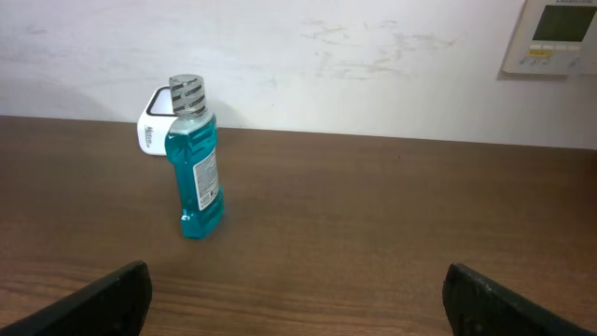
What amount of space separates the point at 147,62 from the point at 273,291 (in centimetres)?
51.2

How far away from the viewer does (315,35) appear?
54.0 centimetres

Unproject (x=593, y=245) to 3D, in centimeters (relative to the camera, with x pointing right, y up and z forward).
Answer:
(35.8, -9.5, 36.1)

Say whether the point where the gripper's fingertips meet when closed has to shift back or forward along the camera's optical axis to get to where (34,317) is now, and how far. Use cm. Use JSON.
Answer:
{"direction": "back", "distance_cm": 3.5}

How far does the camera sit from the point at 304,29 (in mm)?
536

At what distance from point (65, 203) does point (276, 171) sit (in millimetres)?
293

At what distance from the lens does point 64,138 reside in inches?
22.48

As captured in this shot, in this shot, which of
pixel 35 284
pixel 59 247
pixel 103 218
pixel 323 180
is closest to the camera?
pixel 35 284

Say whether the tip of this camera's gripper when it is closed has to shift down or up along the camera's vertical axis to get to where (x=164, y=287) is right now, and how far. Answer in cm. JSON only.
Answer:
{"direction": "down", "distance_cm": 8.1}

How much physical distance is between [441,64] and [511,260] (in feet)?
1.189

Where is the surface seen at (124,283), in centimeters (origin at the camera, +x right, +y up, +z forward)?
(-4.6, -3.1, 8.1)

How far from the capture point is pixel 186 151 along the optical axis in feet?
0.951

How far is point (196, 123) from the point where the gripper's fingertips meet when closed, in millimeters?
235

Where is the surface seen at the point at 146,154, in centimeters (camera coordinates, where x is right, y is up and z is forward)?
(-25.9, 2.2, 52.5)

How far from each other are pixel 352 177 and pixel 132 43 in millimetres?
479

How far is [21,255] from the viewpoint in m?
0.319

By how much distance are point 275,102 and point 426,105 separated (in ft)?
0.974

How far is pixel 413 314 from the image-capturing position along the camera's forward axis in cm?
27.4

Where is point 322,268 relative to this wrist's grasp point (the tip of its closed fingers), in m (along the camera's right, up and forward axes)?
(0.028, -0.071, 0.223)

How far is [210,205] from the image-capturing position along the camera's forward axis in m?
0.342

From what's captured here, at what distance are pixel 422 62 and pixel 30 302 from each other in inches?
24.79

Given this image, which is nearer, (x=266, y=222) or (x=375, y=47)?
(x=266, y=222)

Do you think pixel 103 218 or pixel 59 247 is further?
pixel 103 218

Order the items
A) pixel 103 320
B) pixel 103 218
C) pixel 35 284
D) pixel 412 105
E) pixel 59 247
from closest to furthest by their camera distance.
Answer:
pixel 103 320
pixel 35 284
pixel 59 247
pixel 103 218
pixel 412 105

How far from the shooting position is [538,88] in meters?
0.557

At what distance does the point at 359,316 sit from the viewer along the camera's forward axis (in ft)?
0.884

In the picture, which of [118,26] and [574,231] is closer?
[574,231]
